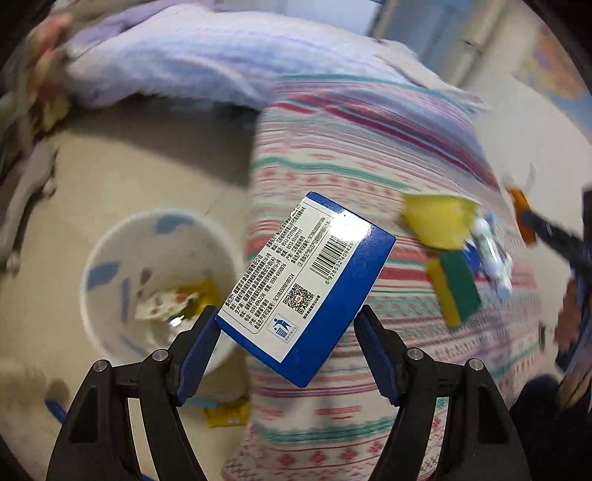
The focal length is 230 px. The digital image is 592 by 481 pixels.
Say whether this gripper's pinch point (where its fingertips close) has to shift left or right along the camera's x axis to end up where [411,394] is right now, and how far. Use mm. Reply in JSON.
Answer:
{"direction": "right", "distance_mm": 38}

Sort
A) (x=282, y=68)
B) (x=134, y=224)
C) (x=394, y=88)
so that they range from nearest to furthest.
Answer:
(x=134, y=224), (x=394, y=88), (x=282, y=68)

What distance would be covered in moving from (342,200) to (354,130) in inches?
7.36

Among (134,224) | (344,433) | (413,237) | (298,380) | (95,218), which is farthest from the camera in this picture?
(95,218)

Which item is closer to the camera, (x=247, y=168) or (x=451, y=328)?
(x=451, y=328)

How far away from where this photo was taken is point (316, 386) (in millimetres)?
168

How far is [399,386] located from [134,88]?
91.7 centimetres

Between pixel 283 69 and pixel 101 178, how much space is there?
0.68 m

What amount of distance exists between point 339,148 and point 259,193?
15.4cm

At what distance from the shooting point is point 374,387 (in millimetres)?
172

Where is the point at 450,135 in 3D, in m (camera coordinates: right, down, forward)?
(0.345, -0.244, 0.352)

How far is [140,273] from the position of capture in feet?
0.93

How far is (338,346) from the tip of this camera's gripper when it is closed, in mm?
89

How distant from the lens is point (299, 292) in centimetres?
10.0

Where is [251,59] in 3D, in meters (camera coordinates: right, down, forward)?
(-0.087, -0.434, 0.378)

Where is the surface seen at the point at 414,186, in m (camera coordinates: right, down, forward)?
(0.207, -0.105, 0.326)

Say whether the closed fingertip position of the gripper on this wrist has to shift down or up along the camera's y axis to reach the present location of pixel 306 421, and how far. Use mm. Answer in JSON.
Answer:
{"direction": "down", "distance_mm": 111}

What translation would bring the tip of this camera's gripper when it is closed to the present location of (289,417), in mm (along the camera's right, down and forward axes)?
(0, 106, 22)

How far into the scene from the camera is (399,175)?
0.33 meters

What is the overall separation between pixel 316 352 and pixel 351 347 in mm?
116

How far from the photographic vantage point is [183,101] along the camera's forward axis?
68.5 cm

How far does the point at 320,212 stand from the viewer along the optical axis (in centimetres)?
11.3

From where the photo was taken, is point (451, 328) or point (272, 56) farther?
point (272, 56)

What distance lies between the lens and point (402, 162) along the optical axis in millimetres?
349

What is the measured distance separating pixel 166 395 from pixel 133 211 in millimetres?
652

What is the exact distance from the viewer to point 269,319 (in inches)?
3.84

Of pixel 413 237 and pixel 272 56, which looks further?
pixel 272 56
